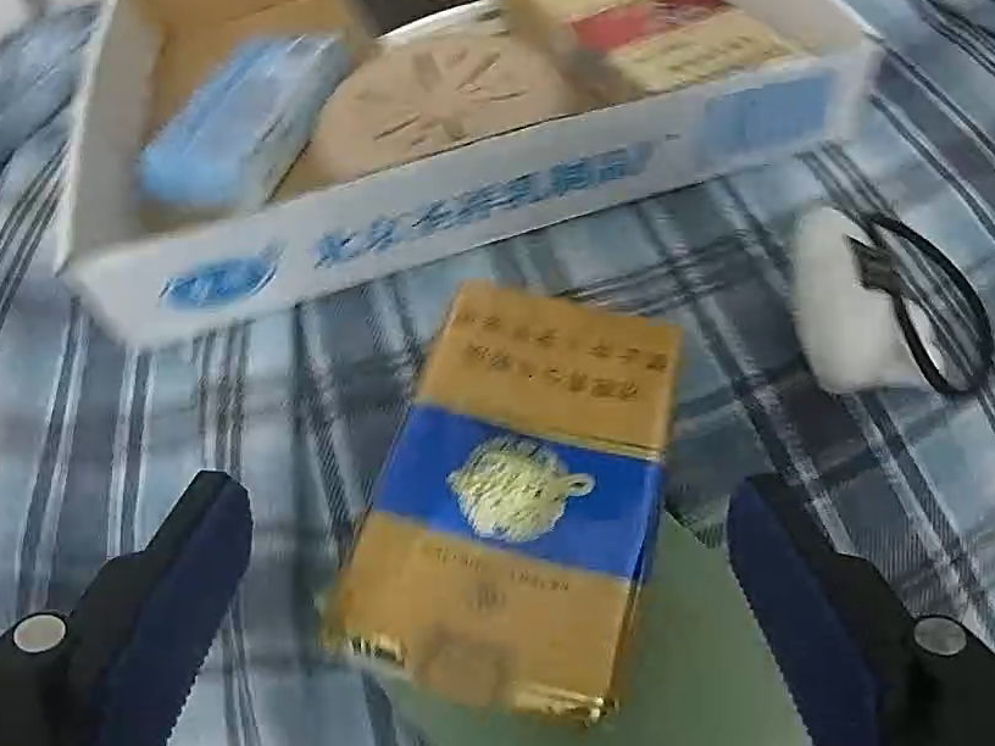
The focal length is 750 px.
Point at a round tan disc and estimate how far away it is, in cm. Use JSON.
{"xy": [432, 94], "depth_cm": 23.4}
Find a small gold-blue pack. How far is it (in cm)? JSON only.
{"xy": [493, 573], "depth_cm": 12.6}
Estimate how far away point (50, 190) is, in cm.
26.0
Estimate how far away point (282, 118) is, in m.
0.229
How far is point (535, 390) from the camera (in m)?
0.149
